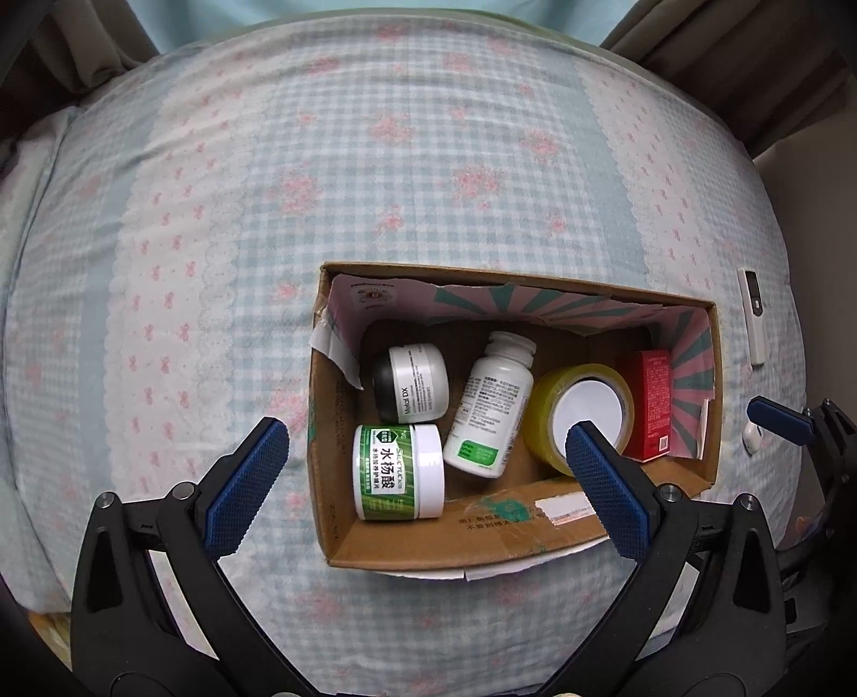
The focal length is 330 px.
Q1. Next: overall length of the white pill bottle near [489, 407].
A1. Looks like 10.5 cm.

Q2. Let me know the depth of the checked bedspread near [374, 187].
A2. That's 28.3 cm.

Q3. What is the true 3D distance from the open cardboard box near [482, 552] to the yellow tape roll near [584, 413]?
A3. Straight line: 13.3 cm.

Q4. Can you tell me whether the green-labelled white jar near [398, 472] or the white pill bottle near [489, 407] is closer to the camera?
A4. The green-labelled white jar.

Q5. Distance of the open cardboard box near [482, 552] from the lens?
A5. Approximately 16.2 cm.

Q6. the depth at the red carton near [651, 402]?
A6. About 24.2 cm from the camera.

